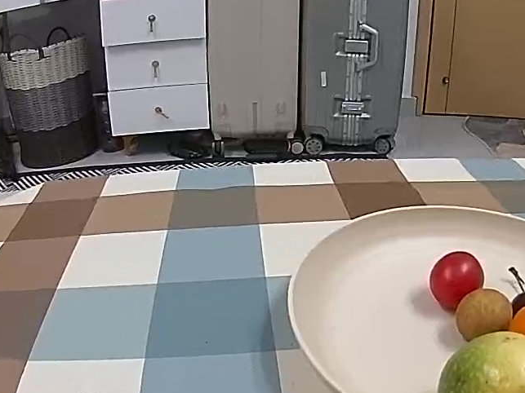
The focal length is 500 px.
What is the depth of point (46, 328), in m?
0.237
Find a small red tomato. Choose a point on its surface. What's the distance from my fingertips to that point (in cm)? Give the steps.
Where the fingertips would meet: pixel (327, 386), depth ≈ 13.1 cm
Small red tomato: pixel (457, 273), depth ≈ 25.1 cm
Forward = object depth - fingertip depth = 25.1 - 13.1 = 12.0 cm
Right of the fingertips ≈ 6.6 cm
Down from the fingertips ≈ -2.6 cm
Straight-line distance = √(forward² + right² + down²) = √(12.0² + 6.6² + (-2.6)²) = 13.9 cm
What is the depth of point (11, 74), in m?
1.347
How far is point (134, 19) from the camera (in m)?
1.360
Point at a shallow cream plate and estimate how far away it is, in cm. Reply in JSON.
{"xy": [371, 328], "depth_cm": 24.9}
